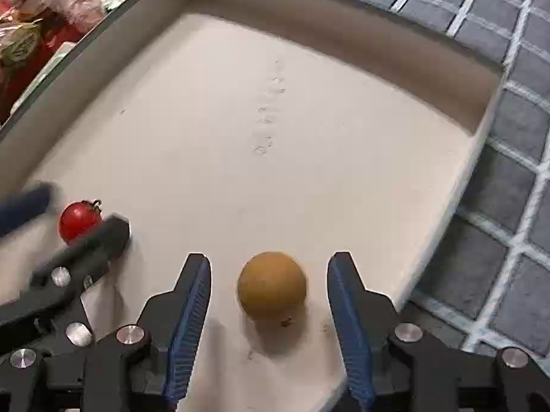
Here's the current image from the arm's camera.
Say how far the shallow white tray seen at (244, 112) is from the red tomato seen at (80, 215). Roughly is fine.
9 centimetres
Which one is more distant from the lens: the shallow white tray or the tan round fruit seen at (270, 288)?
The shallow white tray is deeper.
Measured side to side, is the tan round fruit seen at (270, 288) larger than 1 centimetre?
Yes
